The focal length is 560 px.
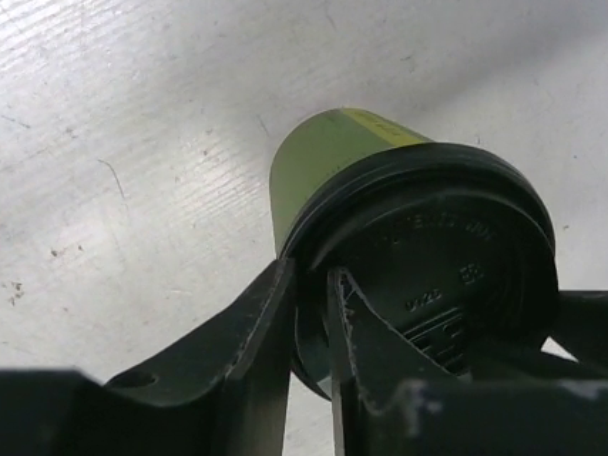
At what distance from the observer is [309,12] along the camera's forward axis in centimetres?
23.0

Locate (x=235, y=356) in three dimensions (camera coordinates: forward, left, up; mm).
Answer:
(86, 10, -19)

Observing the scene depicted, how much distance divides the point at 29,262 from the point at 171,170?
0.251 ft

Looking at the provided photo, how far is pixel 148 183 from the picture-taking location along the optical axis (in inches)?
9.80

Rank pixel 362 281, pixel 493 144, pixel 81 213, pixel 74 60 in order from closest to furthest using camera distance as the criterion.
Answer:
pixel 362 281, pixel 74 60, pixel 81 213, pixel 493 144

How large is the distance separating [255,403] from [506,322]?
0.352 feet

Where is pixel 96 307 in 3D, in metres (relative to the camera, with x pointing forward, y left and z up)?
(0.270, 0.098, -0.037)

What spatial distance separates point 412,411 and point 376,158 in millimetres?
118

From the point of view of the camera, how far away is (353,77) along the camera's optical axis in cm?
24.6

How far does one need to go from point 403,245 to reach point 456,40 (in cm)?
13.7

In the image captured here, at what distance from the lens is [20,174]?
0.237 m

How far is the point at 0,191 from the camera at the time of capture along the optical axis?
239mm

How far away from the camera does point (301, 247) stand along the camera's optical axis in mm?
150

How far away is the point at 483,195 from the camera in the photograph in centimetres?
14.8

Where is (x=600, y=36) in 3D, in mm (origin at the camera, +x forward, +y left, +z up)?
(258, -142, 92)

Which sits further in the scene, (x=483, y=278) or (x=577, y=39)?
(x=577, y=39)

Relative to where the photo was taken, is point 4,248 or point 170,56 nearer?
point 170,56

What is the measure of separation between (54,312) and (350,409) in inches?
10.17

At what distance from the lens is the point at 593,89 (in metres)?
0.270

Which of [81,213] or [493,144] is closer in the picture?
[81,213]

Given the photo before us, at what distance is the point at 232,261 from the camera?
274 millimetres

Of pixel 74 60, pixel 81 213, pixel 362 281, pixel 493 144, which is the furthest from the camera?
pixel 493 144

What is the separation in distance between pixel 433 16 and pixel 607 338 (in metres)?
0.154
